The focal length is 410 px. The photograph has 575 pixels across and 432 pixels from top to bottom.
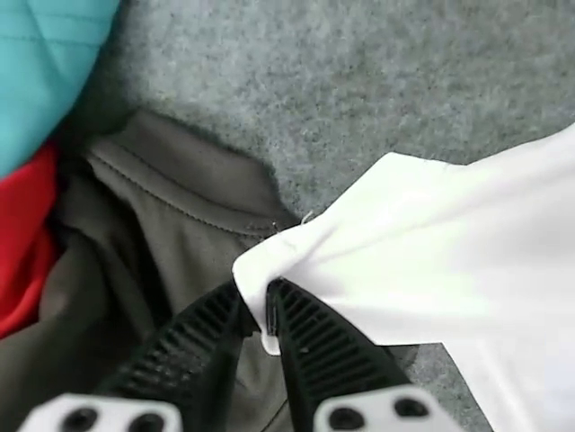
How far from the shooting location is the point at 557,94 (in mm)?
132

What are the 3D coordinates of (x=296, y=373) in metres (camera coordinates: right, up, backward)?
(0.004, -0.035, -0.089)

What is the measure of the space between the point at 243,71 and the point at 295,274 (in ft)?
0.231

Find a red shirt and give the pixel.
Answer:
[22,261]

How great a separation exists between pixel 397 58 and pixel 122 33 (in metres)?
0.091

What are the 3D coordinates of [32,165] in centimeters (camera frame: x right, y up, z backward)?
(-6.7, 1.3, -11.3)

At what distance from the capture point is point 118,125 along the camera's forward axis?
0.146 metres

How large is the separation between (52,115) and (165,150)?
0.033m

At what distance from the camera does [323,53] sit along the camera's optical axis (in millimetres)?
133

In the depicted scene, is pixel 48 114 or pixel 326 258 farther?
pixel 326 258

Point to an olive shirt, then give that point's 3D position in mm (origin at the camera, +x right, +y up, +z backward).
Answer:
(143,226), at (-42, -4, -128)

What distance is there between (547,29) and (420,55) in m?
0.039

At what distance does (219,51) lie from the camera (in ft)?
0.445

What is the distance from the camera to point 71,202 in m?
0.123

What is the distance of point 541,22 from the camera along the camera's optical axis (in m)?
0.126

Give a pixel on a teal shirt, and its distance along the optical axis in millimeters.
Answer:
(45,55), 111 millimeters

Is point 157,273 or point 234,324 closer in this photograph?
point 234,324

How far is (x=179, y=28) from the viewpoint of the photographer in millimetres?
135

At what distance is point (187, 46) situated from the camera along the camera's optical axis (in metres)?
0.136

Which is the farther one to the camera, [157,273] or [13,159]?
[157,273]
